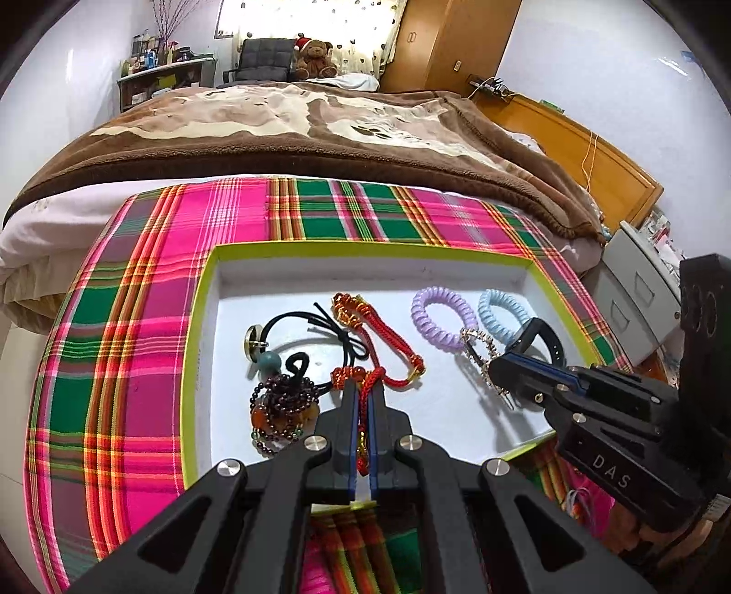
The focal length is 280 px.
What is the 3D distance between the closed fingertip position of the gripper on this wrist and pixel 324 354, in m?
0.04

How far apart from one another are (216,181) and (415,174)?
0.33 meters

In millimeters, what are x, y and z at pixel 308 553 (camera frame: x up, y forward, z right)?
(-110, 93, -24)

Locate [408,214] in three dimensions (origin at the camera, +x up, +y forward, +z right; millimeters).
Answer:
(108, 288, 51)

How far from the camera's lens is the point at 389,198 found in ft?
0.99

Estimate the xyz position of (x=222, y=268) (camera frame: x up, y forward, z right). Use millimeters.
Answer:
(30, 165, -90)

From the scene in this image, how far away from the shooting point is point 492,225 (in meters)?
0.33

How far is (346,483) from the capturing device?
0.223 feet

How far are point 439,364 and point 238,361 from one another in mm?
123

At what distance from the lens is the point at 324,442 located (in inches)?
3.12

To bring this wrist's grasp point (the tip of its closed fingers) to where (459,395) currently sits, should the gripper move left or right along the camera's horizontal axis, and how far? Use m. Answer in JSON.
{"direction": "right", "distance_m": 0.062}

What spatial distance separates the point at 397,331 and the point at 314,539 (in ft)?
0.44

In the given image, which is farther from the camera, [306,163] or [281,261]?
[306,163]

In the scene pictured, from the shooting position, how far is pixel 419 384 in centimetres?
16.2

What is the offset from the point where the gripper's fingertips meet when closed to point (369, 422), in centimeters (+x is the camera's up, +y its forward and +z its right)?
(-0.2, -4.0, 0.3)

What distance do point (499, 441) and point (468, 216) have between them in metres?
0.27

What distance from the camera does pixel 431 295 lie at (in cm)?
20.4

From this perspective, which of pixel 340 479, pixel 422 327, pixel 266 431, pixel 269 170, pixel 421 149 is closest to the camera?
pixel 340 479

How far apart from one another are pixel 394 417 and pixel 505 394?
0.11 m

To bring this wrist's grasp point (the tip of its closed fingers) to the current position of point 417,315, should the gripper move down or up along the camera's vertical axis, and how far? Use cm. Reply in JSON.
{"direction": "up", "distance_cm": 3.4}

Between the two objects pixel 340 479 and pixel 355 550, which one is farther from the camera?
pixel 355 550

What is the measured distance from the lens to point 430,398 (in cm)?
15.8

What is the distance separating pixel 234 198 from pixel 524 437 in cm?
32.0

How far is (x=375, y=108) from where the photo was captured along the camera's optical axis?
991mm

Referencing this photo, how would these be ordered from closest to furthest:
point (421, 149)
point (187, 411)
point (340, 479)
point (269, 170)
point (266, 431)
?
point (340, 479) < point (187, 411) < point (266, 431) < point (269, 170) < point (421, 149)

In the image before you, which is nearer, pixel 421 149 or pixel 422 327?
pixel 422 327

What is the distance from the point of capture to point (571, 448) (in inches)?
3.26
